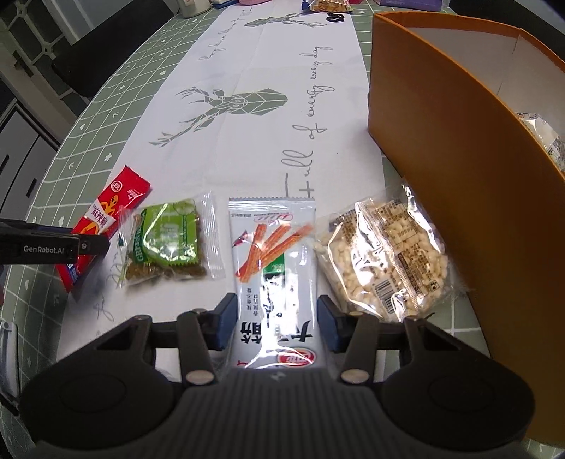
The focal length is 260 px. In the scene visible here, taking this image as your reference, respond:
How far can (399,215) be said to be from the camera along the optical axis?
15.8 cm

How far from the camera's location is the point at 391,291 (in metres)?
0.141

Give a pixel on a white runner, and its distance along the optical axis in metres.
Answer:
(268, 148), 0.230 metres

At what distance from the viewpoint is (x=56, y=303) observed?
0.208 metres

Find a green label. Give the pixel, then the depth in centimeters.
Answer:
(165, 240), 17.9 centimeters

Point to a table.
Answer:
(49,197)

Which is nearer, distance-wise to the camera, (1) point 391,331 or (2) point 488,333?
(1) point 391,331

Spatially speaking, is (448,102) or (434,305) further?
(434,305)

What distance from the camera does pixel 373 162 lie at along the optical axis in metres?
0.204

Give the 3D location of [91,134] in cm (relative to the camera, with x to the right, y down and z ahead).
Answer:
(-30.3, -16.8, 32.6)

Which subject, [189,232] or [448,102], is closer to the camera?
[448,102]

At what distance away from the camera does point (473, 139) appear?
0.324 ft

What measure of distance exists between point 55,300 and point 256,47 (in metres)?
0.434

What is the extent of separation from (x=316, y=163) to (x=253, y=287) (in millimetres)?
121

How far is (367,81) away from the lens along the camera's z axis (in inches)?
9.85

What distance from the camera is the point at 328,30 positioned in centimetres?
32.0

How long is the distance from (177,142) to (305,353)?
24.2 cm

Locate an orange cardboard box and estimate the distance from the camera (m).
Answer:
(459, 184), 0.125 m

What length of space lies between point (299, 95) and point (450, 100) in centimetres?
18.7

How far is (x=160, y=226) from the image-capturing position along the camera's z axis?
18.1 centimetres

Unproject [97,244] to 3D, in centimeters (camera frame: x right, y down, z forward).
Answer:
(-15.9, 0.5, 19.3)
